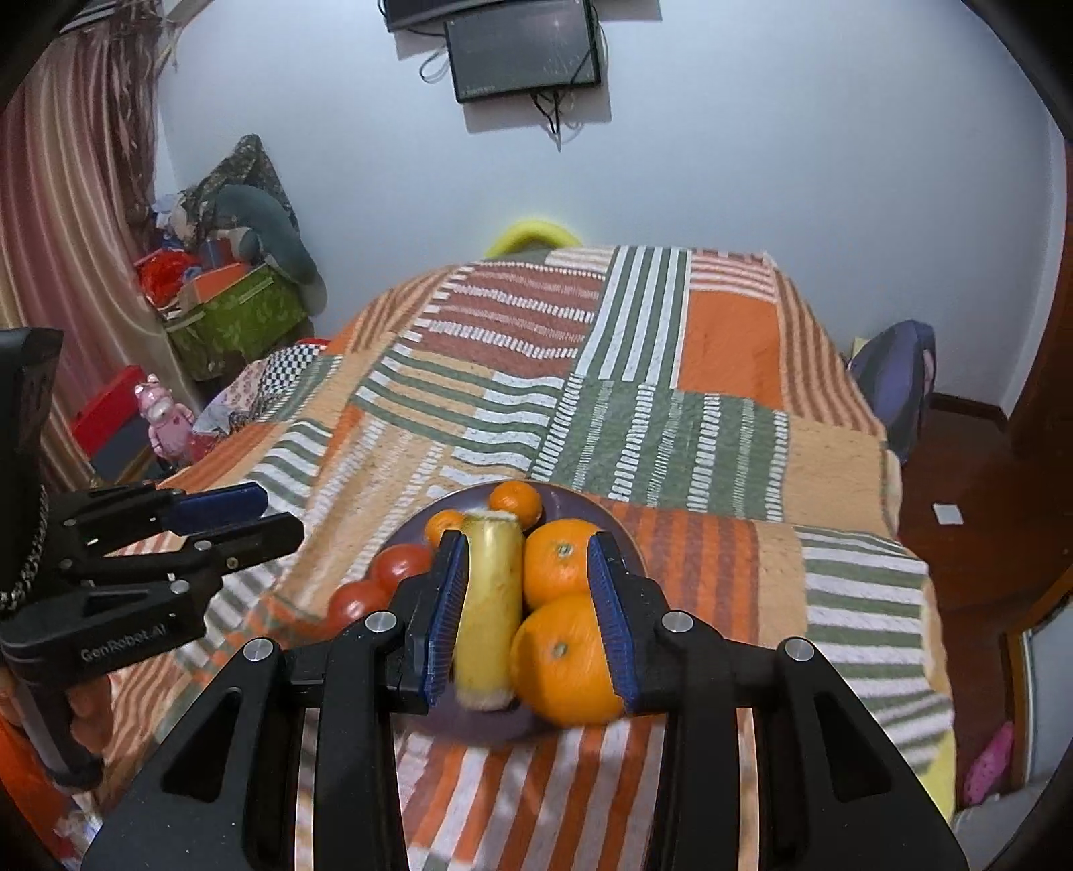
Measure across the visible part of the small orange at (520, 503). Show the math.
Real size ~ 3.6 cm
Edge pixels: (496, 487), (540, 516)
Size in the image = sqrt((540 - 496)**2 + (516 - 487)**2) = 53 px
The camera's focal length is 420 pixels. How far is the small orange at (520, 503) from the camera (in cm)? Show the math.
Depth = focal length * real size / size in the image = 420 * 3.6 / 53 = 28.5 cm
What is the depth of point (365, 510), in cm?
32.7
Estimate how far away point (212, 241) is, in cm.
103.2
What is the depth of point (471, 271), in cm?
51.3
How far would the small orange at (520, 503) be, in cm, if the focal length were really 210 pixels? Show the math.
Depth = focal length * real size / size in the image = 210 * 3.6 / 53 = 14.3 cm
